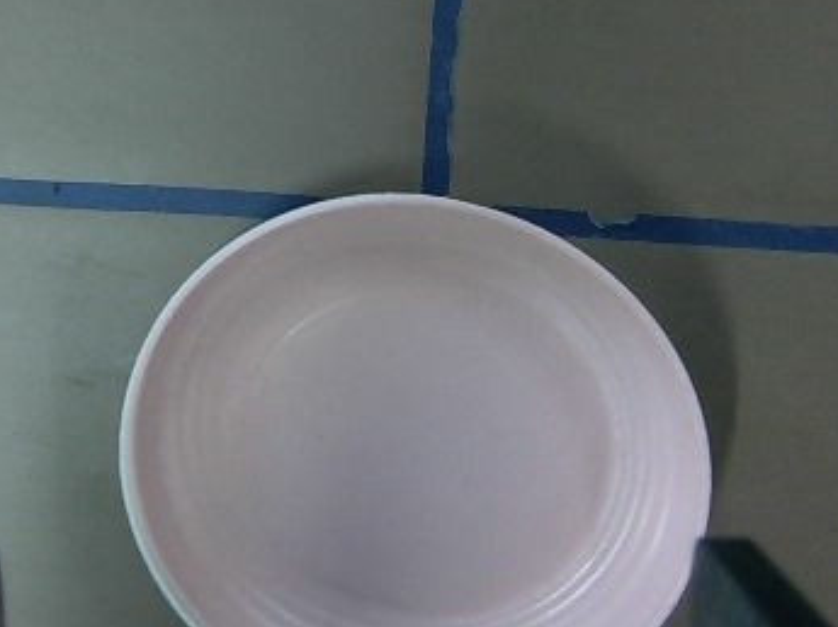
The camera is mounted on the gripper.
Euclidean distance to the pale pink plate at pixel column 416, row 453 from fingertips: 27.2 cm
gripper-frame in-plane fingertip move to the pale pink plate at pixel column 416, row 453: 4.7 cm right, then 7.9 cm down
